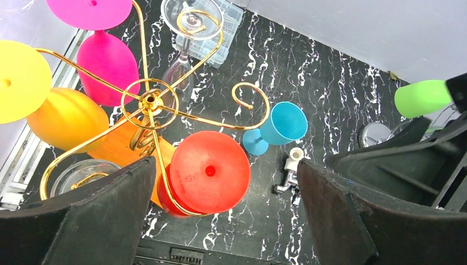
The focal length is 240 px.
The gold rack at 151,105, relative to the gripper: left side or right side?
left
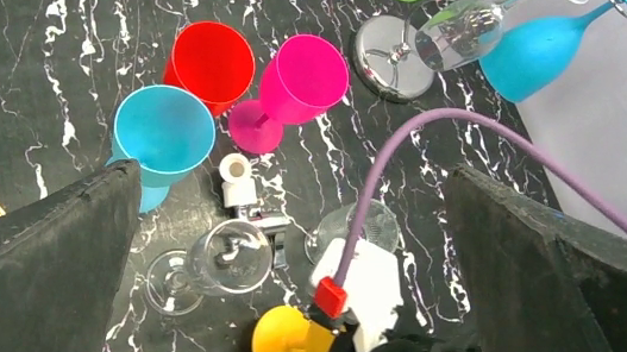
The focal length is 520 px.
The pink cup at 306,77, relative to the gripper: left side or right side?
right
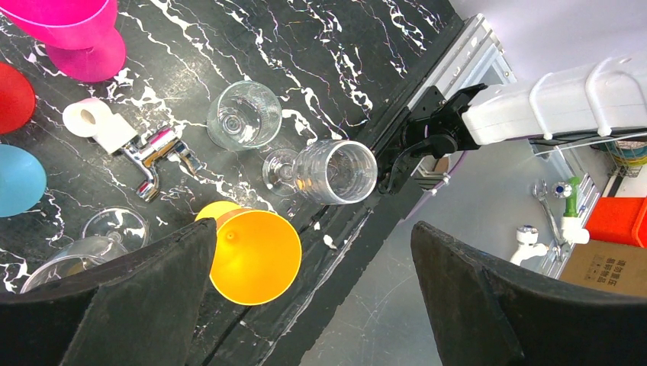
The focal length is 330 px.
The blue cup at 23,178, relative to the gripper: left side or right side?
left
